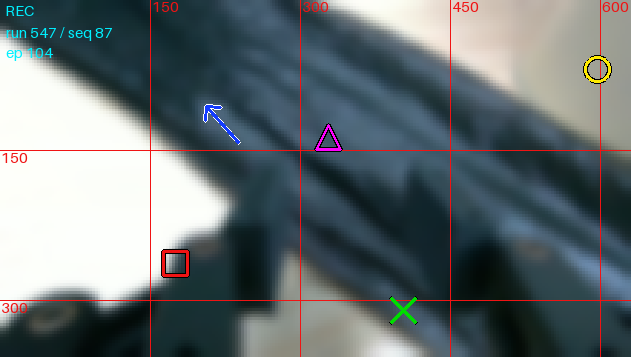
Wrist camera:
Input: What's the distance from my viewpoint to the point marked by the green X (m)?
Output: About 0.126m from the camera.
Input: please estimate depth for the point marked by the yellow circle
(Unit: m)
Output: 0.157m.
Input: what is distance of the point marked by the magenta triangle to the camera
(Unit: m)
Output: 0.151m from the camera.
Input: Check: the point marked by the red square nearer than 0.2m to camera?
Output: yes
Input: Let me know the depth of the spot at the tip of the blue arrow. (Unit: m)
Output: The camera is 0.156m from the spot at the tip of the blue arrow.
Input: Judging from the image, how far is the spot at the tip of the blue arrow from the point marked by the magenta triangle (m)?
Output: Looks like 0.057m.
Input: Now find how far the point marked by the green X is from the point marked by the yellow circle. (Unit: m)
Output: About 0.143m apart.
